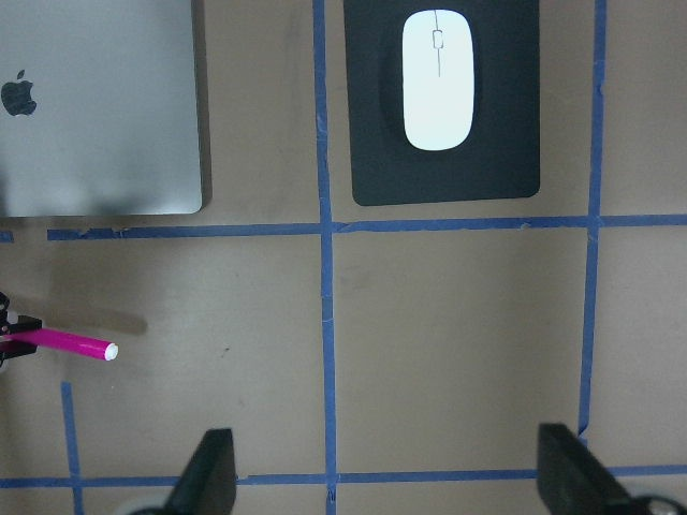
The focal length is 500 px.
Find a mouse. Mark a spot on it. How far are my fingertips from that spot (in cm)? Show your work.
Where the fingertips would meet: at (382, 437), depth ≈ 16.0 cm
Mouse: at (437, 34), depth ≈ 40.1 cm
Ahead = object depth - fingertip depth = 40.1 - 16.0 = 24.1 cm
Right of the fingertips ≈ 6.2 cm
Down from the fingertips ≈ -23.7 cm
Total distance = √(ahead² + right² + down²) = √(24.1² + 6.2² + (-23.7)²) = 34.4 cm
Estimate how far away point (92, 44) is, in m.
0.42
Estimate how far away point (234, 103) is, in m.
0.43
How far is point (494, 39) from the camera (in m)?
0.42
